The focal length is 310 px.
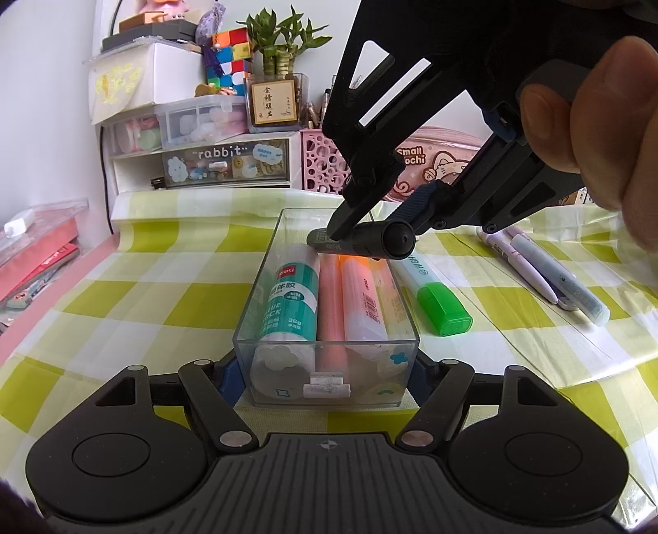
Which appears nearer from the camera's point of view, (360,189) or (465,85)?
(465,85)

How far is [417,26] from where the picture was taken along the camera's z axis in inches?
2.57

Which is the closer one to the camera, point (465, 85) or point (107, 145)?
point (465, 85)

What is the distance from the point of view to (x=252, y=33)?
0.297m

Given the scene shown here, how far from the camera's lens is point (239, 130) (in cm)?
33.9

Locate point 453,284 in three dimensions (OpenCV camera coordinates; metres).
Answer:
(0.099, 0.005, 0.229)

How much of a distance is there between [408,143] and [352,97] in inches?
11.14

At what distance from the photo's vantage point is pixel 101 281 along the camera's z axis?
0.227m

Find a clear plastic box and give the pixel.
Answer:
(257,296)

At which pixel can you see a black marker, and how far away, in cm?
(362, 242), 14.9 cm

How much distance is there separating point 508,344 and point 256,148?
28.0 centimetres

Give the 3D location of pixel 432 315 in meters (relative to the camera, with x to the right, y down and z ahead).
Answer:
(0.066, 0.024, 0.185)

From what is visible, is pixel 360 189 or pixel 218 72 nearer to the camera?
pixel 360 189

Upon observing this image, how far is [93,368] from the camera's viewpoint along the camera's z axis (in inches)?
5.56

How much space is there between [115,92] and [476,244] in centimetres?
40.7

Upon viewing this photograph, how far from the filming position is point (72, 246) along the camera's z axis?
0.423 m

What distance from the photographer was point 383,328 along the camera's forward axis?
0.146 meters

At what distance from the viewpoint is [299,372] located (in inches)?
4.62

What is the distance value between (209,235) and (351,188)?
0.224 meters

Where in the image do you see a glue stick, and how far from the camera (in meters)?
(288,300), 0.157 meters

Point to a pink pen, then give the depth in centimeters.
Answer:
(329, 304), 17.2 centimeters
